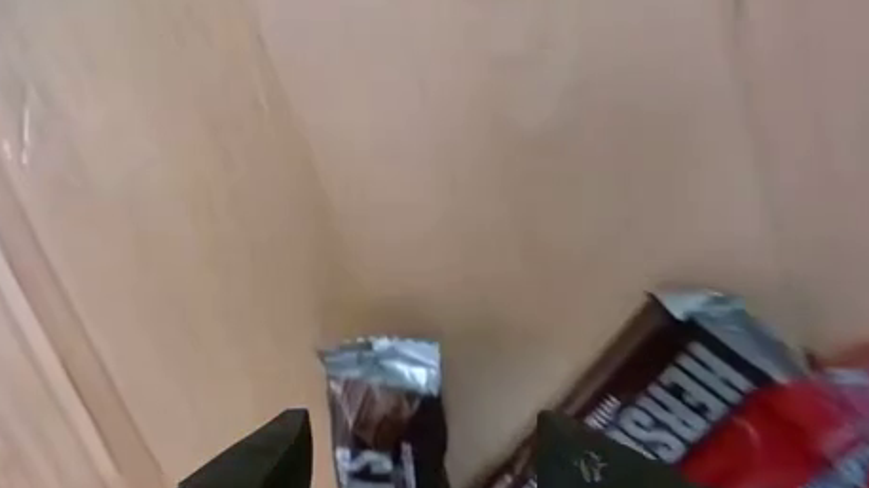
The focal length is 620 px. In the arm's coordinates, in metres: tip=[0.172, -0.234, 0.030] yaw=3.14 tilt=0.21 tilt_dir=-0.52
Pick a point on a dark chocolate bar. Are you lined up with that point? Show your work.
Dark chocolate bar: pixel (384, 369)
Spot straight below the gripper: (443, 386)
Offset right in the picture ≈ -0.013 m
Offset up in the picture ≈ 0.003 m
Picture right, in the arm's axes = (cos(yaw), sin(yaw)) = (cos(3.14), sin(3.14)) = (-1.000, 0.002)
Picture up, in the arm's axes = (-sin(yaw), cos(yaw)) = (-0.002, -1.000)
Move = offset right · picture right + offset up · picture up = -0.013 · (-1.000, 0.002) + 0.003 · (-0.002, -1.000) = (0.013, -0.003) m
Goal = tip + move = (0.172, -0.234) + (0.013, -0.003) = (0.185, -0.237) m
Distance to move = √(0.013² + (-0.003)²) = 0.013 m
Lined up (within 0.02 m)? 0.013 < 0.02, so yes
